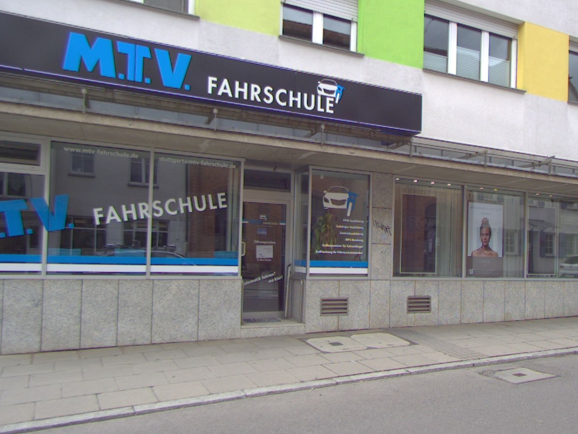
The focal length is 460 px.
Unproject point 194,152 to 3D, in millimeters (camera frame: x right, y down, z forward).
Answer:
(-1373, -901, 7069)

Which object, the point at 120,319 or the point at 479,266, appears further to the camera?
the point at 479,266

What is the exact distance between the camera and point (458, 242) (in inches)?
339

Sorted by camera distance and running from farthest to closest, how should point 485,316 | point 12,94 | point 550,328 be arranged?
1. point 485,316
2. point 550,328
3. point 12,94

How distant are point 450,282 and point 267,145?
4.42 metres

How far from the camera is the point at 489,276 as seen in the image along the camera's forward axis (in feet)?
29.1

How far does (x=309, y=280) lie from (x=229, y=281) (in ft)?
4.29

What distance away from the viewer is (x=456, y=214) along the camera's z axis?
9504 mm

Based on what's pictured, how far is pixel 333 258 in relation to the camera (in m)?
9.40

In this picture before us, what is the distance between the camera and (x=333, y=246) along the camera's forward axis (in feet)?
31.1

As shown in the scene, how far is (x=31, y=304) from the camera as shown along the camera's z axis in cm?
635

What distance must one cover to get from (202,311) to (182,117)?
110 inches

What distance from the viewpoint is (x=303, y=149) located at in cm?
683

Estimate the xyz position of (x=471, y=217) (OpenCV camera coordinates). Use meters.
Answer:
(3.76, 0.00, 9.27)

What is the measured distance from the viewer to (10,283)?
6.31 meters

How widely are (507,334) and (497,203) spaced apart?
123 inches

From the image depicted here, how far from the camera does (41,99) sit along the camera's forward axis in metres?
5.56

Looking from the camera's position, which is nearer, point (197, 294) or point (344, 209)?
point (197, 294)

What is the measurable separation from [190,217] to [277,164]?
18.6 feet

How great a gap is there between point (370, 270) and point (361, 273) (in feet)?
0.58

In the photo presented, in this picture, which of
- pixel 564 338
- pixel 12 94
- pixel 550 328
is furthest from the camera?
pixel 550 328

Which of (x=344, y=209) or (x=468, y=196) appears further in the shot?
(x=468, y=196)

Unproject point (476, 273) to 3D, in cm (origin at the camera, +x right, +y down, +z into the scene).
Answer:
(387, 111, 926)
